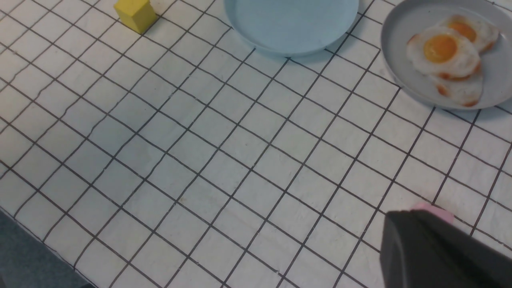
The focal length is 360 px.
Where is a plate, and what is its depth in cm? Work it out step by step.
Position in the image: (290, 28)
Edges: (233, 28), (349, 28)
Size in pixels = 349 − 233 = 116 px
True size ≈ 15.8 cm
Distance = focal length × true size / size in pixels = 360 × 15.8 / 116 = 49.0 cm
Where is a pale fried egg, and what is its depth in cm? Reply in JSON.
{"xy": [443, 56], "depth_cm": 46.4}
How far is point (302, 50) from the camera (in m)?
0.484
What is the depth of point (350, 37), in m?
0.504
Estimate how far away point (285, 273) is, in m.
0.386
